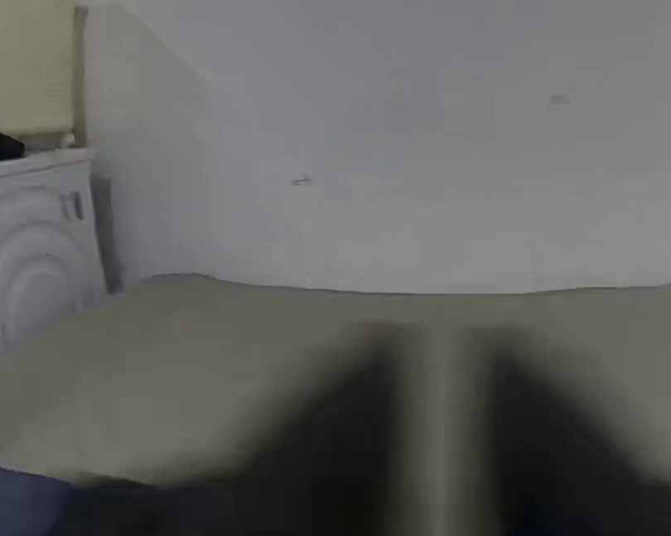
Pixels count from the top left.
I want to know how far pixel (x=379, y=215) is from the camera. I'd say 116.9 centimetres.
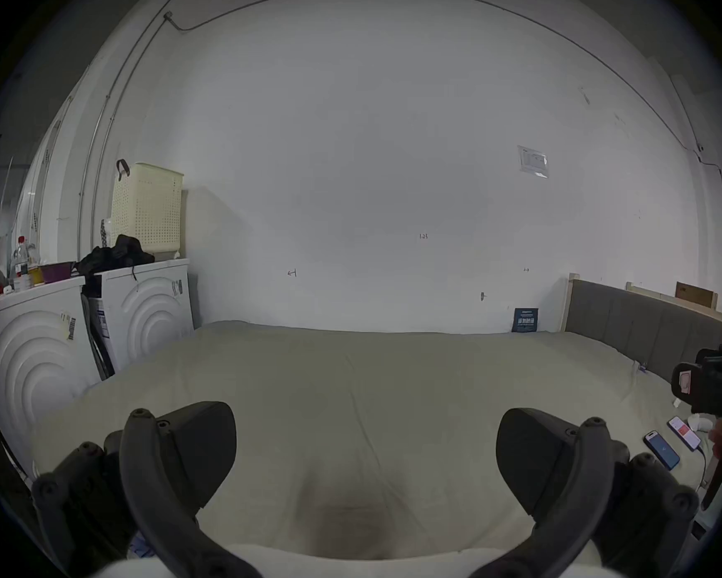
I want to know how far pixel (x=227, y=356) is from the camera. I'd say 75.3 centimetres.
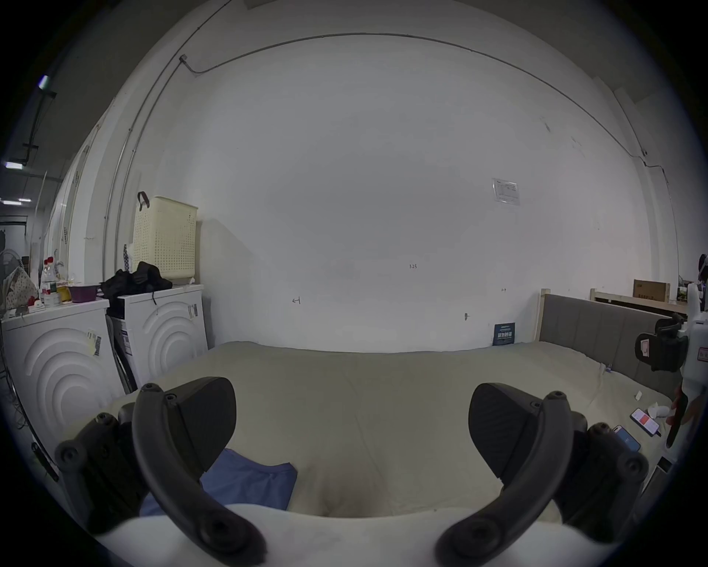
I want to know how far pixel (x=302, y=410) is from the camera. I'd say 56.6 centimetres.
